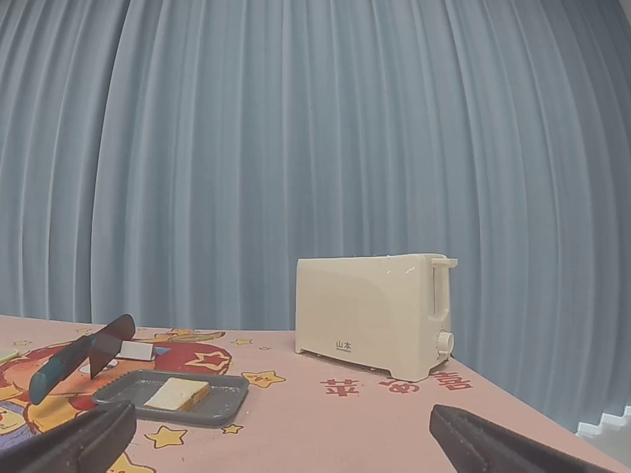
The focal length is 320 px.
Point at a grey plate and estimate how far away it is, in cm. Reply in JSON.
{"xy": [219, 407], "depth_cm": 30.1}
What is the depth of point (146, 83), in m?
1.25
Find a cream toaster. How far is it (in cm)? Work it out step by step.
Location: (380, 313)
Edges: (372, 367), (377, 256)
Apparent size = sqrt((377 - 372)^2 + (367 - 256)^2) = 111 px
Real size: about 14.8 cm
Distance from the camera = focal length * real size / apparent size = 320 * 14.8 / 111 = 42.7 cm
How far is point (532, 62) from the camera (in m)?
1.15
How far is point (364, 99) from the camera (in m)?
1.20
